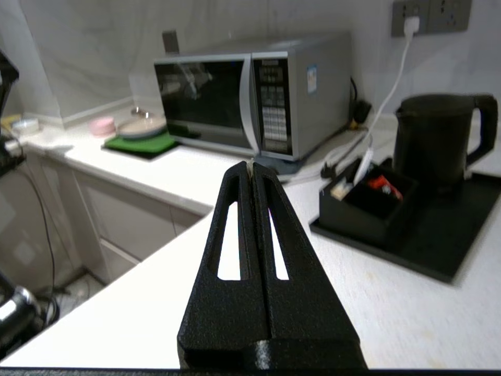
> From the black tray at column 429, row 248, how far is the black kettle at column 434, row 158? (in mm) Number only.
180
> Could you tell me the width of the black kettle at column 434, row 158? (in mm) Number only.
191
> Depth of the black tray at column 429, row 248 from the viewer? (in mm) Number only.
549
